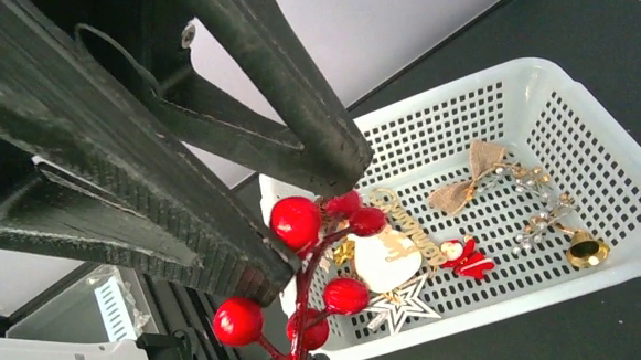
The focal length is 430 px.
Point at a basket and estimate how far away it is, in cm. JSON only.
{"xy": [522, 104], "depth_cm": 49.4}
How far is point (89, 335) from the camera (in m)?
0.610
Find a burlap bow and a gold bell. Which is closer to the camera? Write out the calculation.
Burlap bow: at (453, 197), depth ≈ 51.5 cm
Gold bell: at (588, 252), depth ≈ 43.4 cm
Compare the depths: 43.4 < 51.5
Answer: gold bell
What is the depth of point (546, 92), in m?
0.461
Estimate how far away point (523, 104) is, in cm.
49.4
